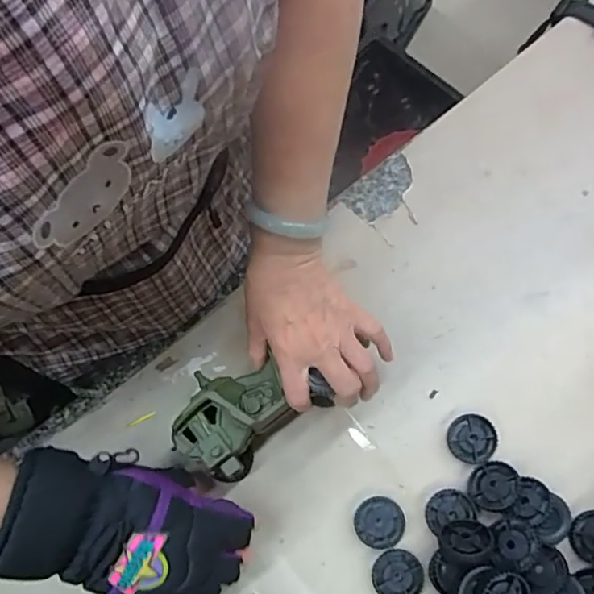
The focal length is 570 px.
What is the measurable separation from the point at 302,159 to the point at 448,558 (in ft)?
1.11

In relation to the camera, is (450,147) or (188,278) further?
(450,147)

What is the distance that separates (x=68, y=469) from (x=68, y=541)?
4.9 cm

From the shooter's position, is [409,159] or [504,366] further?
[409,159]

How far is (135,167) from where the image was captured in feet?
0.83

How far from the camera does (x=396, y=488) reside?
0.51m

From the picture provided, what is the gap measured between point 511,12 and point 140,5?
1979 mm

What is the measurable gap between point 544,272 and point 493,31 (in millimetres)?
1582

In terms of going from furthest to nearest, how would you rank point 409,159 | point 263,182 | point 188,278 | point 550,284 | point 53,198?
point 409,159
point 550,284
point 188,278
point 263,182
point 53,198

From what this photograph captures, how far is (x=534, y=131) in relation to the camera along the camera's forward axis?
624mm

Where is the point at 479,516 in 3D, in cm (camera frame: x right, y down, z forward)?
(16.2, 19.5, 48.4)

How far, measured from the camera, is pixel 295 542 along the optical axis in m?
0.49

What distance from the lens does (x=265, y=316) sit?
1.507ft

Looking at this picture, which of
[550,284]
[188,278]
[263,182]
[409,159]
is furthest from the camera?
[409,159]

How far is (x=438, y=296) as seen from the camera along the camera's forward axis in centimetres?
57.1

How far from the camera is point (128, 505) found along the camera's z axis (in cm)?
40.0

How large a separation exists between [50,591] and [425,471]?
0.36 meters

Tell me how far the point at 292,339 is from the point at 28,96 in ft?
0.97

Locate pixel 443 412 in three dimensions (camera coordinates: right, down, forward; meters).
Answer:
(0.139, 0.110, 0.524)

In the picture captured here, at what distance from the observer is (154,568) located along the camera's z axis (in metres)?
0.40

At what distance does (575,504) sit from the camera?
0.48 metres

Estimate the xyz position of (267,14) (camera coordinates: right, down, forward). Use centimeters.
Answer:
(-1.3, -12.5, 27.1)

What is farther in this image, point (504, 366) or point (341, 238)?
point (341, 238)
